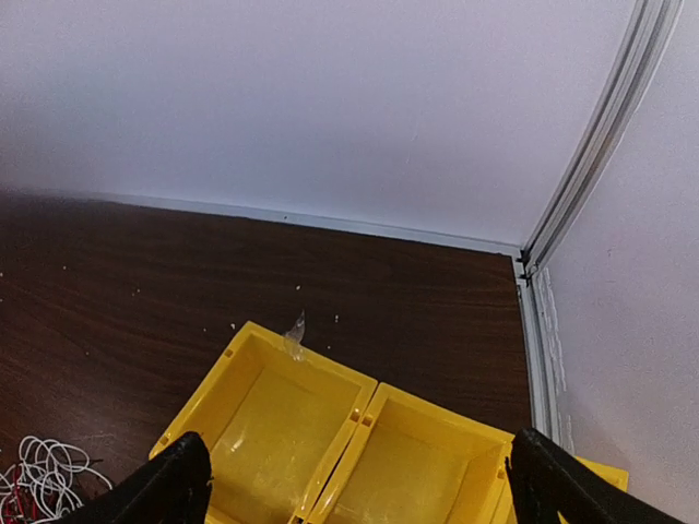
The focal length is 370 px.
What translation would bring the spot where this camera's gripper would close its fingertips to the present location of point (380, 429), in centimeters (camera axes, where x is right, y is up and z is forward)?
(2.2, -10.2, 22.6)

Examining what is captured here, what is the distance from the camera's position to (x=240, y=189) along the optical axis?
0.493 metres

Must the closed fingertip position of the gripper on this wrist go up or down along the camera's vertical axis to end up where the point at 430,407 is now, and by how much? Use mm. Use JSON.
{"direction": "down", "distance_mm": 57}

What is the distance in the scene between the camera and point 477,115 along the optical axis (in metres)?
0.367

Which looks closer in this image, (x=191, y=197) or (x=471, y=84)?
(x=471, y=84)

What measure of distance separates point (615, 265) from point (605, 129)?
0.488 feet

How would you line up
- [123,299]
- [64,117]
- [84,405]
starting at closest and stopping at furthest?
[84,405] < [123,299] < [64,117]

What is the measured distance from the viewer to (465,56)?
32.0cm

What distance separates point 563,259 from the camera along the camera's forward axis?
437 millimetres

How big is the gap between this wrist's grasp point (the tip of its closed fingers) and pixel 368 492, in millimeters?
242

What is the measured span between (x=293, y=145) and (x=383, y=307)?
0.719 ft

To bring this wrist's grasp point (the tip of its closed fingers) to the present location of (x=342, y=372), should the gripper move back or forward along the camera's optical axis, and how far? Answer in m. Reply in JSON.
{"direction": "forward", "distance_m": 0.184}

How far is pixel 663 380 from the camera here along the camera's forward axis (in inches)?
8.57

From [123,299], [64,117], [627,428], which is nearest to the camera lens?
[627,428]

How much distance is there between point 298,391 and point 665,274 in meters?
0.353

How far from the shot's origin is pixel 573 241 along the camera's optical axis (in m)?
0.413

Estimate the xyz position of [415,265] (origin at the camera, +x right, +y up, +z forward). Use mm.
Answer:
(75, -7, 453)

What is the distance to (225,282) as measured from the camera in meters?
0.418

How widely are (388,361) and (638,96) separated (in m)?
0.383

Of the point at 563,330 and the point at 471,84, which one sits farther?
the point at 563,330

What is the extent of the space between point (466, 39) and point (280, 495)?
455mm

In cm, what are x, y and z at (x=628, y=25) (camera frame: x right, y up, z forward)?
(27.4, 23.4, 24.7)

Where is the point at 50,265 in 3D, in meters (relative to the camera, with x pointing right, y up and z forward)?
(-0.438, -0.009, 0.409)

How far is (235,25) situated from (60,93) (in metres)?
0.311

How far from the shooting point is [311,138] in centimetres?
41.9

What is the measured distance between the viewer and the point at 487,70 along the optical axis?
1.069 ft
